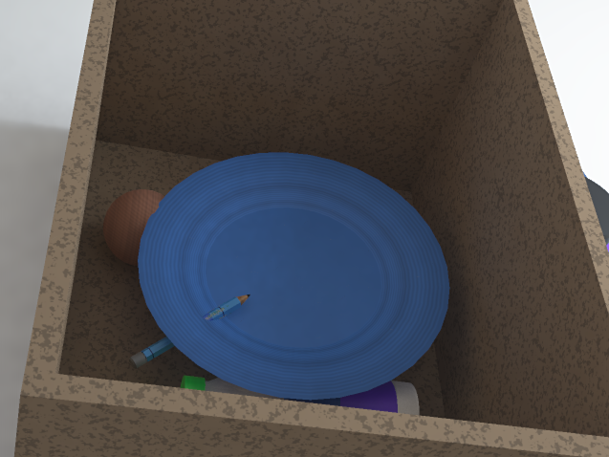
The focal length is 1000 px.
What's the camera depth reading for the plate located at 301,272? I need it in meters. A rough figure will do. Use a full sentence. The camera sees the plate located at 301,272 at a depth of 0.71 meters.
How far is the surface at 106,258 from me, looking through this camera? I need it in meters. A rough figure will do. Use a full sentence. Measured from the camera, the surface at 106,258 is 0.74 meters away.
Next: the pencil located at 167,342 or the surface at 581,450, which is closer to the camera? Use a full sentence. Between the pencil located at 167,342 and the surface at 581,450, the lens is nearest to the surface at 581,450.
